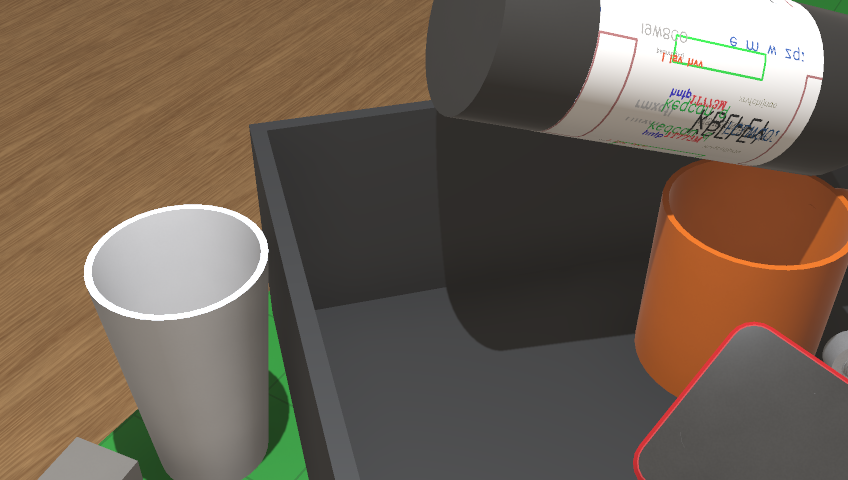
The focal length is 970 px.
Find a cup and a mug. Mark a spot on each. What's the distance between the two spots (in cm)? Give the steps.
Cup: at (195, 353), depth: about 37.5 cm
Mug: at (726, 286), depth: about 42.7 cm
Gap in the image plane: about 22.2 cm
Depth gap = 42.7 - 37.5 = 5.2 cm
Straight-line distance = sqrt(gap in the image plane^2 + depth gap^2) = sqrt(22.2^2 + 5.2^2) = 22.8 cm
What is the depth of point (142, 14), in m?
2.834
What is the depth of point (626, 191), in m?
0.535
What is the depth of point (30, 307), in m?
1.854
